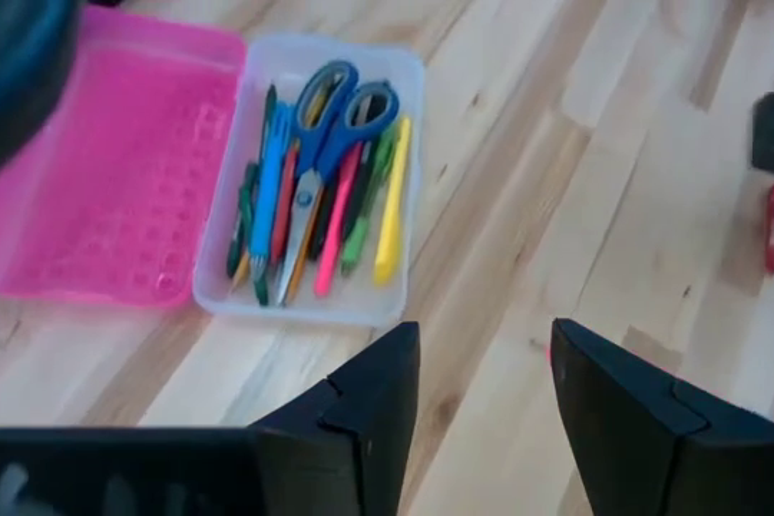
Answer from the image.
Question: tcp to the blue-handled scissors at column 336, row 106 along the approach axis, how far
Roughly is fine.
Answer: 0.27 metres

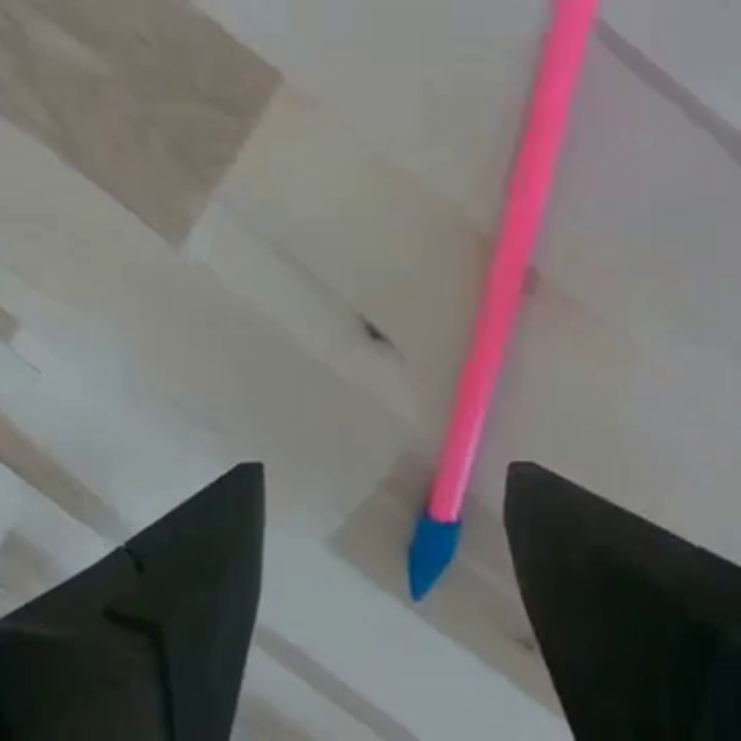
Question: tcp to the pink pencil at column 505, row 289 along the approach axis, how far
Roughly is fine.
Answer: 0.05 metres

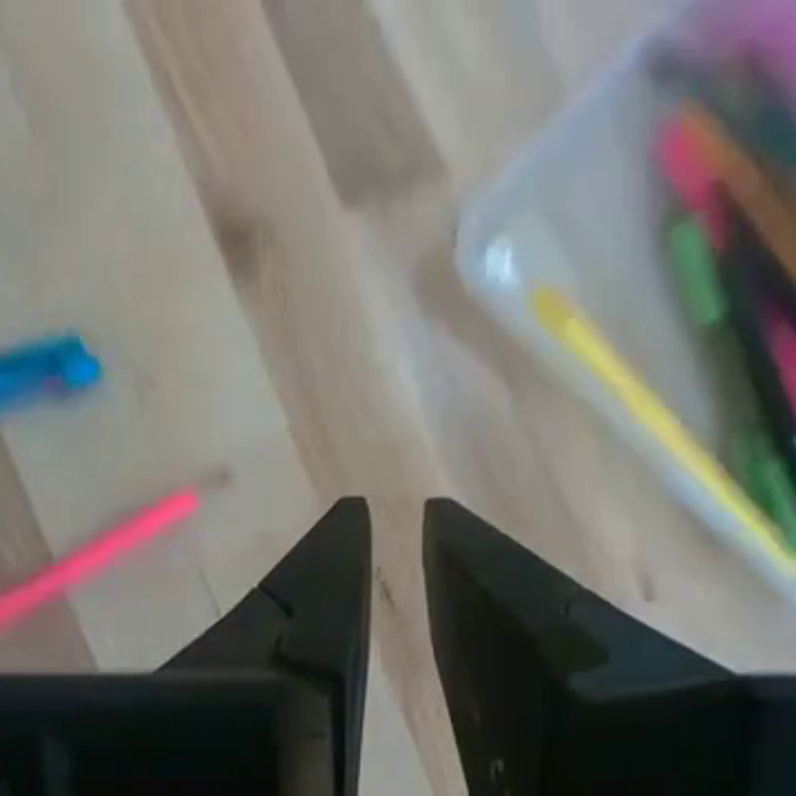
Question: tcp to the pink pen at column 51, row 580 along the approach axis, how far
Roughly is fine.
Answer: 0.10 metres

